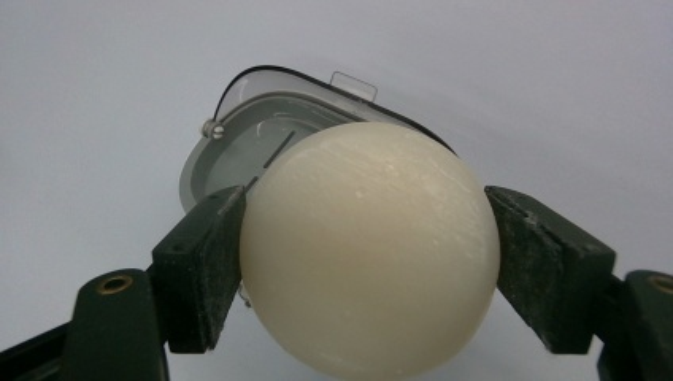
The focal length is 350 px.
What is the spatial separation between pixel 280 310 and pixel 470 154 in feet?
0.464

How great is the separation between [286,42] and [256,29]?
0.027 meters

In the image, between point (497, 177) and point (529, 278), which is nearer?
point (529, 278)

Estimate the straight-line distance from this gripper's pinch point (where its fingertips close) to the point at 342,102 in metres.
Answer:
0.070

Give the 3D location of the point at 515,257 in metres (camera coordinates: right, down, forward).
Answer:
(0.042, 0.016, 0.081)

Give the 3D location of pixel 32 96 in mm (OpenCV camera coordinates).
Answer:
(-239, -74, 270)

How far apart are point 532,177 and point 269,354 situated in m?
0.165

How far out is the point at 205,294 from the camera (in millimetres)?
67

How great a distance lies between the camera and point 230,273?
8.2 cm

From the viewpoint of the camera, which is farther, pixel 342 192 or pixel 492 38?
pixel 492 38

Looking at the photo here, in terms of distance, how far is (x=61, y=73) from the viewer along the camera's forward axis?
270mm

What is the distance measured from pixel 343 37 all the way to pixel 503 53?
0.315 feet

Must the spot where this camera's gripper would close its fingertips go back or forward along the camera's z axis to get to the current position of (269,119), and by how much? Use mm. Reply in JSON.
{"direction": "forward", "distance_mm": 68}

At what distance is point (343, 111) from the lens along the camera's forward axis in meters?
0.166

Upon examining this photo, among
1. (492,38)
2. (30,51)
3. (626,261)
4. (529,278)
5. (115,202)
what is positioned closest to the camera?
(529,278)

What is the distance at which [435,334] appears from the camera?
0.080 m

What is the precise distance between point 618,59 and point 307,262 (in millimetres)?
203

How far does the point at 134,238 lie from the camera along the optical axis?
21.7cm

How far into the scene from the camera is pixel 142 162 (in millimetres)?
230

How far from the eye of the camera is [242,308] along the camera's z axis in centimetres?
19.1

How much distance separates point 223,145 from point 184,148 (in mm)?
69

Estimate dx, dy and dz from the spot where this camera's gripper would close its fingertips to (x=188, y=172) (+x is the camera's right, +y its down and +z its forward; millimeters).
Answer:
(-77, -15, 46)

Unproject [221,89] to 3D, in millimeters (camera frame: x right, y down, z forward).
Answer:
(-77, -67, 231)

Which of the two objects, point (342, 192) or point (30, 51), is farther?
point (30, 51)

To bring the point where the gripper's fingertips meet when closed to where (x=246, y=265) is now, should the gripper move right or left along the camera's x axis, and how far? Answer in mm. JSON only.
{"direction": "left", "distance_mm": 32}

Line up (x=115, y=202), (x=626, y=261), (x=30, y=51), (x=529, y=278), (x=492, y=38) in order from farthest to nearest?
(x=30, y=51) > (x=115, y=202) > (x=492, y=38) > (x=626, y=261) > (x=529, y=278)

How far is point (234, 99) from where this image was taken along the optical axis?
0.165 meters
